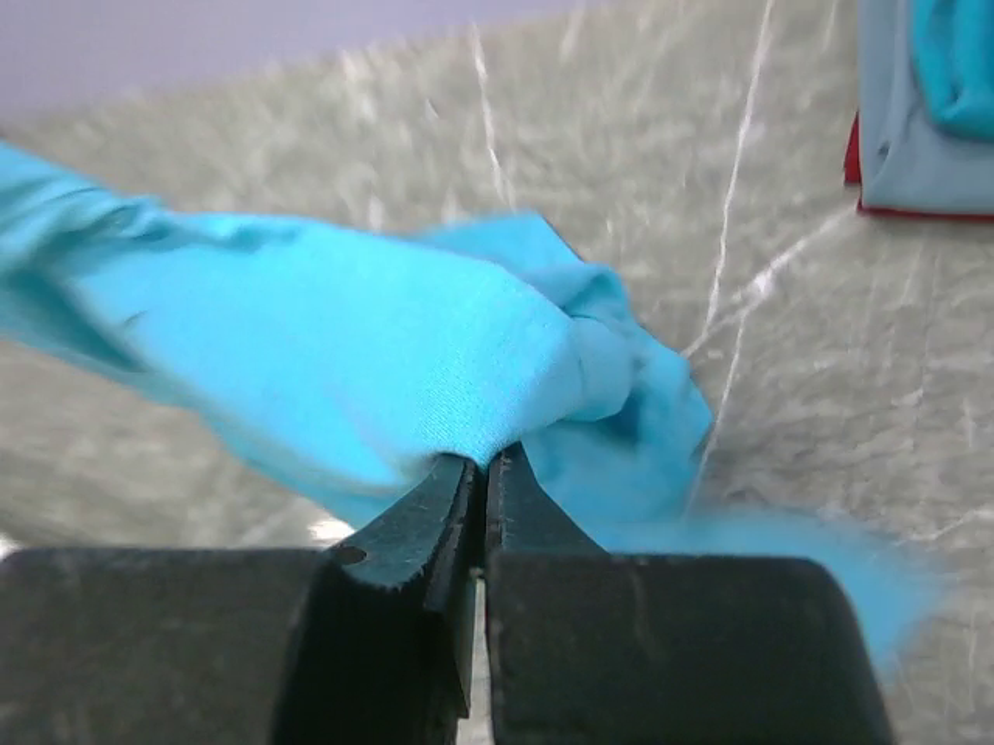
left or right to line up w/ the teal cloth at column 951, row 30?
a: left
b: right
b
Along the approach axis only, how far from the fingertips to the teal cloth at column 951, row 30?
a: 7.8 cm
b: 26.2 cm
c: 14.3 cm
b
